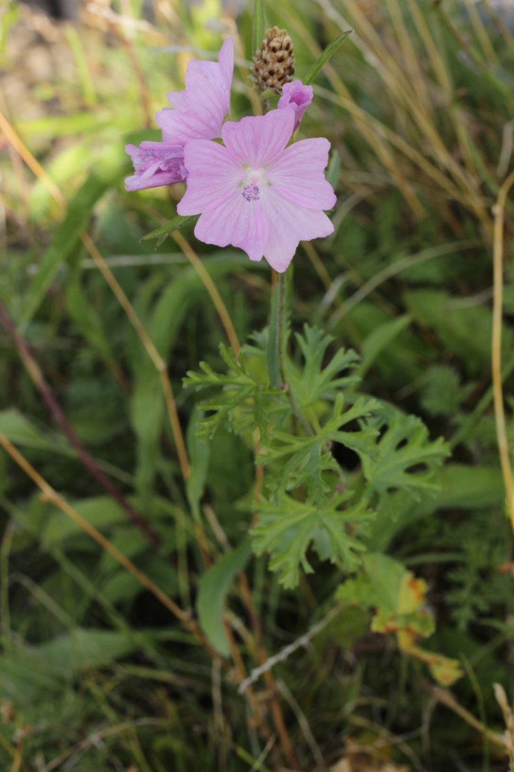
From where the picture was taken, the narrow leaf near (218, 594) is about 47 cm away.
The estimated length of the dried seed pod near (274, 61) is 2 cm.
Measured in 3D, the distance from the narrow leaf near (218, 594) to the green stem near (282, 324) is 15 cm.
